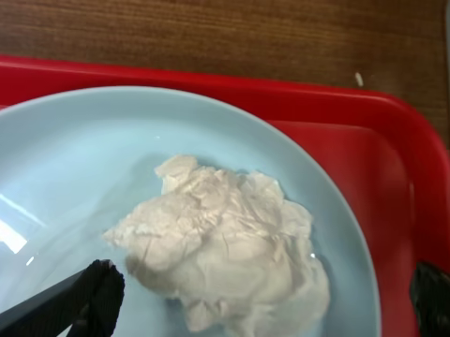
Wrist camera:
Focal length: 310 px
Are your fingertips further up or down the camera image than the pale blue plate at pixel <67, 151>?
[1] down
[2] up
[1] down
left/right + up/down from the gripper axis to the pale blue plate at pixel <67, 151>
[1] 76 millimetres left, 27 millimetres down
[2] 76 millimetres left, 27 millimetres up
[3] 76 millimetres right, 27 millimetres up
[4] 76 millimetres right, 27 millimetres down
[2] 76 millimetres left, 27 millimetres up
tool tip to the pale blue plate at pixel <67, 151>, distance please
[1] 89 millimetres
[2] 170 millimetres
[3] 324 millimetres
[1] 89 millimetres
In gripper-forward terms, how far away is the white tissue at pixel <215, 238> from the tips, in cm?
1.6 centimetres
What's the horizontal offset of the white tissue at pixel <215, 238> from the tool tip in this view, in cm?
1.7 centimetres left
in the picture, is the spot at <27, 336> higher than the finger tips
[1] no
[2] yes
[1] no
